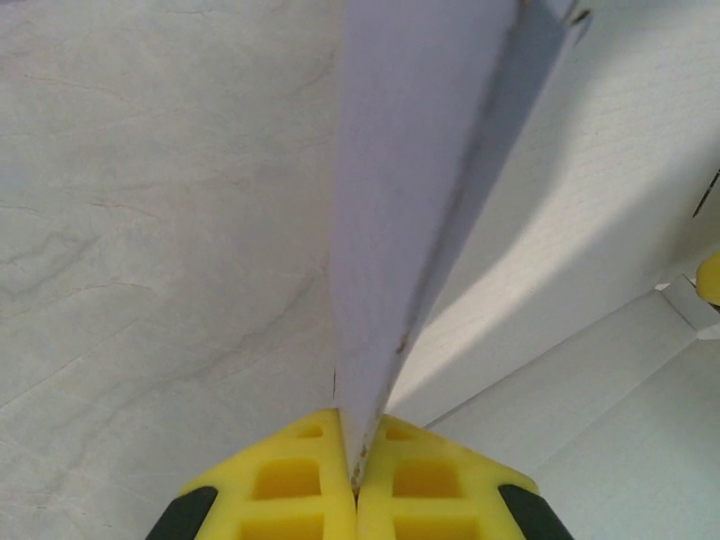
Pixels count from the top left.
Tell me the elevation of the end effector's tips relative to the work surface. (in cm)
19.7

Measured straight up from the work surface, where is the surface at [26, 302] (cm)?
0.0

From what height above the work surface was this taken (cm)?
29.6

